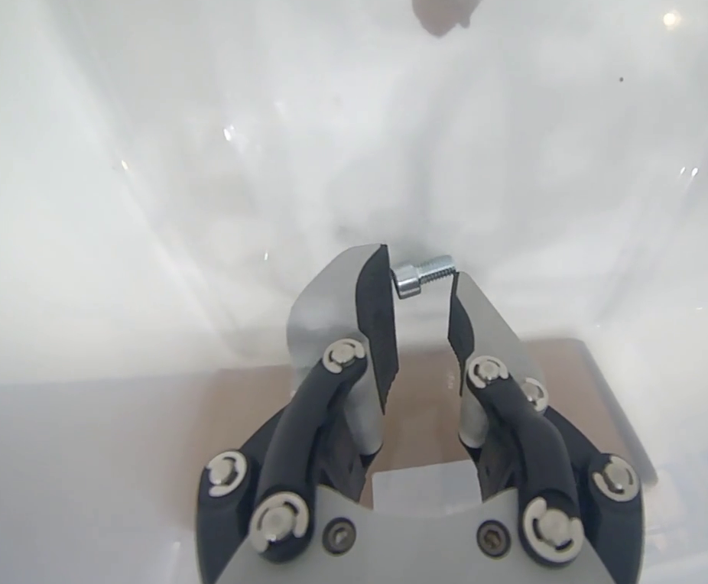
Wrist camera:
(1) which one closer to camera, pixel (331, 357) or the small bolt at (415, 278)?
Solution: pixel (331, 357)
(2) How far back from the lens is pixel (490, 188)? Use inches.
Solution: 4.2
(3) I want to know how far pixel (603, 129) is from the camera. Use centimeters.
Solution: 9.5
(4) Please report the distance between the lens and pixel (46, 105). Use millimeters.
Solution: 89
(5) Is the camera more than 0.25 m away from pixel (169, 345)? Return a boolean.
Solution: False
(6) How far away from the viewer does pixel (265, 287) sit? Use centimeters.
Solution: 13.3
